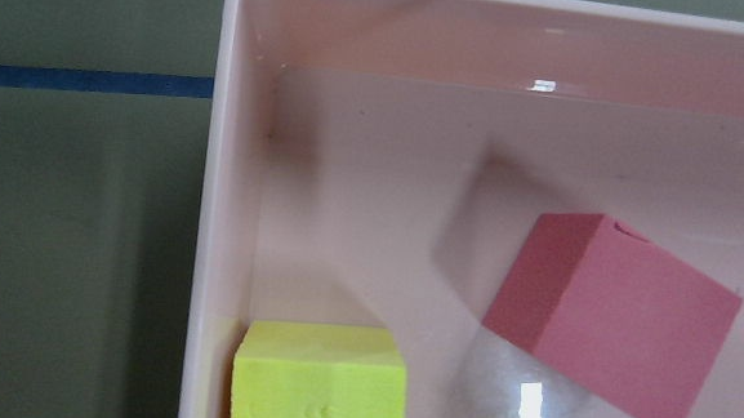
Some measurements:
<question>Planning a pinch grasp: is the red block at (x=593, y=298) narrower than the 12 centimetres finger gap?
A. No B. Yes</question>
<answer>B</answer>
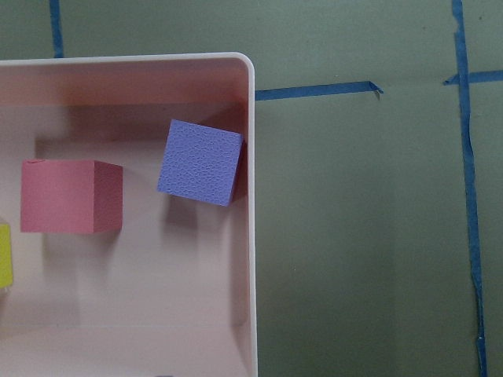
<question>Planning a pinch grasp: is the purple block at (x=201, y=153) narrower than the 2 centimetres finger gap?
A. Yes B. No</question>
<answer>B</answer>
